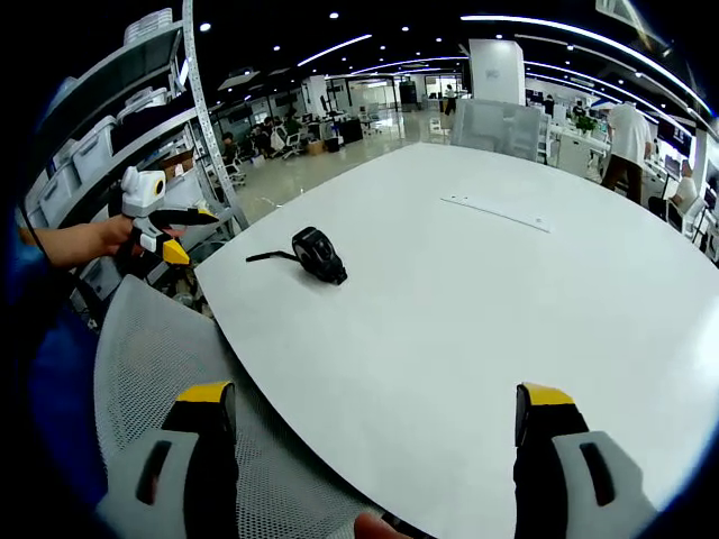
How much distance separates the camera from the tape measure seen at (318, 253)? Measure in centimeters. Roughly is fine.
Approximately 38 centimetres.

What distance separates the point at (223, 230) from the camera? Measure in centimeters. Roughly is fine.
Approximately 156 centimetres.

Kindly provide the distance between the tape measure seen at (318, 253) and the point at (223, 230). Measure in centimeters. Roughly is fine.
Approximately 159 centimetres.

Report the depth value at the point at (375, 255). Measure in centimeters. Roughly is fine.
Approximately 45 centimetres.

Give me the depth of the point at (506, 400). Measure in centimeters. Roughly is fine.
Approximately 22 centimetres.

